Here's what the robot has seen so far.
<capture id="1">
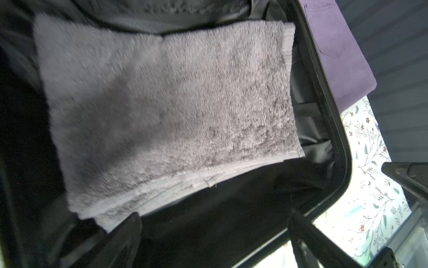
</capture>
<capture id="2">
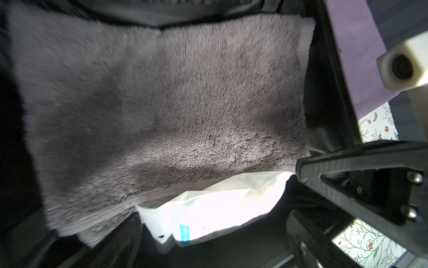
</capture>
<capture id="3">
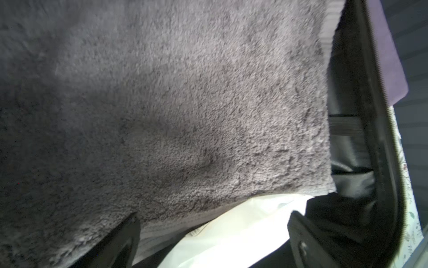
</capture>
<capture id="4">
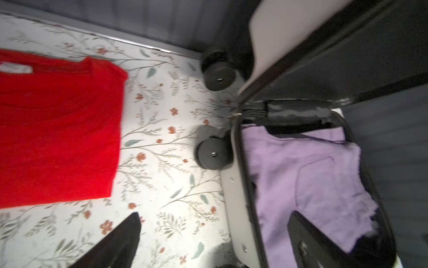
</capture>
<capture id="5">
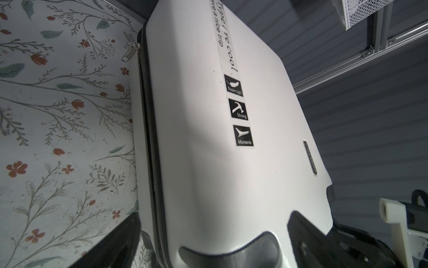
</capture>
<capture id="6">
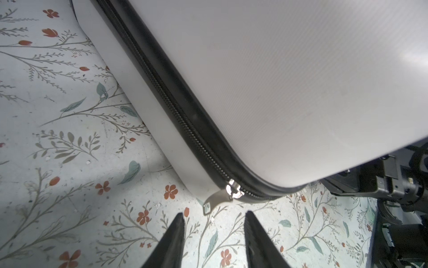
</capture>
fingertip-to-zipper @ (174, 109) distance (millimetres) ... 73
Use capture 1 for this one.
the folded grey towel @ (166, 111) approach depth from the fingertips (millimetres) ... 125
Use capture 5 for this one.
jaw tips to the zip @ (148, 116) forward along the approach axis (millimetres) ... 126
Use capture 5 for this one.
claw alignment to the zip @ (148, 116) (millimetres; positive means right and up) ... -84, 19
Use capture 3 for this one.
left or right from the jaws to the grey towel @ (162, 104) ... left
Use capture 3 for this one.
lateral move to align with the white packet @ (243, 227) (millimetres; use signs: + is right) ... 26
